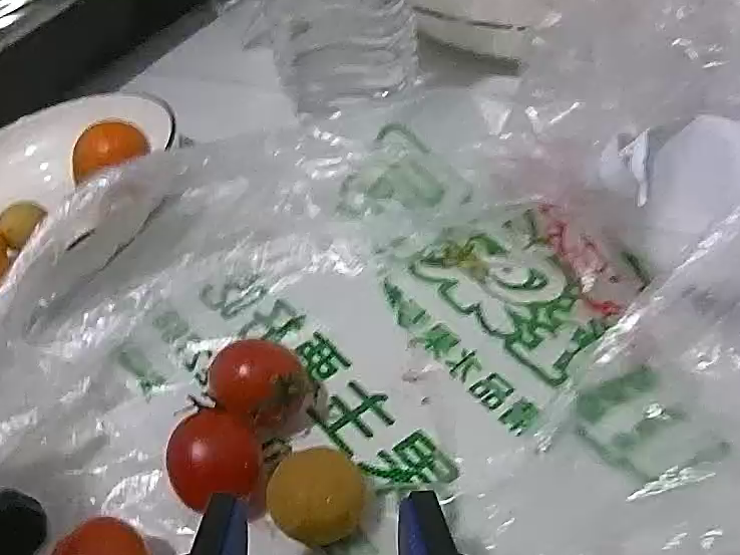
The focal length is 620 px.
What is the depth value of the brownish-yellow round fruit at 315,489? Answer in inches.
5.8 inches

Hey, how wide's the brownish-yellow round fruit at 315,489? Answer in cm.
2.4 centimetres

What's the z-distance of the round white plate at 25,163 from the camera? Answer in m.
0.320 metres

